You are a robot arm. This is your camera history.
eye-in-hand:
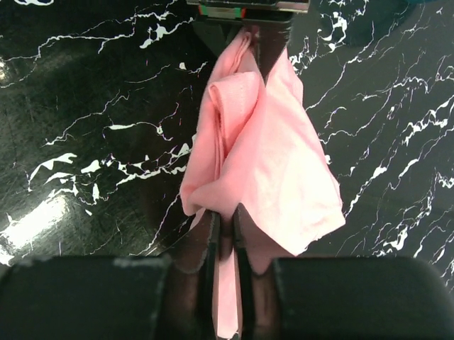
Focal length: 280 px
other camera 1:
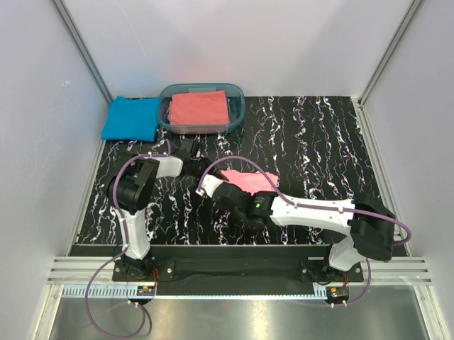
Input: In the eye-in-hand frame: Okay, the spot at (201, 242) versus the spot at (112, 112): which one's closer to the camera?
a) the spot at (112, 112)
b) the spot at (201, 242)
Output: b
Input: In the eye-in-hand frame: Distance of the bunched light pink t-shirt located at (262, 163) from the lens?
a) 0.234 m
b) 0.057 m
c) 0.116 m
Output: a
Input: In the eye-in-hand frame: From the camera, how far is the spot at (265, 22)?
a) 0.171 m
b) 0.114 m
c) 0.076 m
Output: a
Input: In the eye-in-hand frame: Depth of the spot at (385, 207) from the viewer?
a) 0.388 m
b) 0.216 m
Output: a
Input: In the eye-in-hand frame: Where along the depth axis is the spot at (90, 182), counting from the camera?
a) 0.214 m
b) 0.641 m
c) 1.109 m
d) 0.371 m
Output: a
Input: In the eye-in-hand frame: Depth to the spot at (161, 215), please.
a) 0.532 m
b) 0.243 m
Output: b
